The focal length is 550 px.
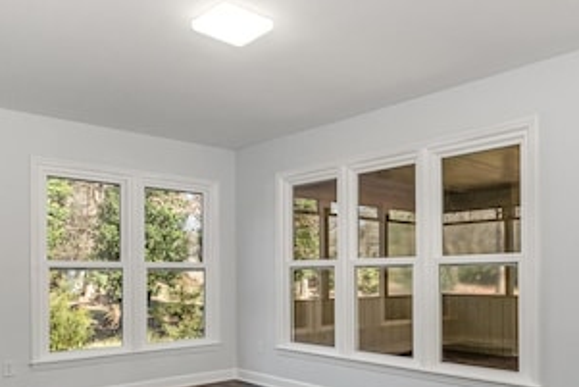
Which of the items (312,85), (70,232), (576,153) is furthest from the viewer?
(70,232)

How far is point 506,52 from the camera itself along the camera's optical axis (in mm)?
3493

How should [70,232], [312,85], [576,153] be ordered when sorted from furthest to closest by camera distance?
[70,232], [312,85], [576,153]

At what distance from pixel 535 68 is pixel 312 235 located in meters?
2.60

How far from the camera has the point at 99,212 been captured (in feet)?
17.6

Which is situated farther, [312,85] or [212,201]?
[212,201]

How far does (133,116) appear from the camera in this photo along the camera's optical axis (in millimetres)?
5048

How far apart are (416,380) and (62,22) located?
3.36 m

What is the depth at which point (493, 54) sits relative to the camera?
353 centimetres

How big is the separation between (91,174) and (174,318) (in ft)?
5.34

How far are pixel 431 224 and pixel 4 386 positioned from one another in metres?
3.75

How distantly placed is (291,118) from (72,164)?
201cm

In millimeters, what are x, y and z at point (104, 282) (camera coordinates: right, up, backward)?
(-1721, -864, -5258)

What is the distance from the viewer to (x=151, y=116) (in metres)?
5.04

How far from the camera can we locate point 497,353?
3.67m

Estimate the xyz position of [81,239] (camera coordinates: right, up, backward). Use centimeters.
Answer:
(-189, -46, -521)

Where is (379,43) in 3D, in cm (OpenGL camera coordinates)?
(56, 88, -342)

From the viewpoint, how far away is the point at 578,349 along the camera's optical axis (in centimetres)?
316

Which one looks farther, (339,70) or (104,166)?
(104,166)

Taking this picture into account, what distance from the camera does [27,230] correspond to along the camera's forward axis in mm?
4852

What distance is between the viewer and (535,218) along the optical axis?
3500 mm

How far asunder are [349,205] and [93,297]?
253cm
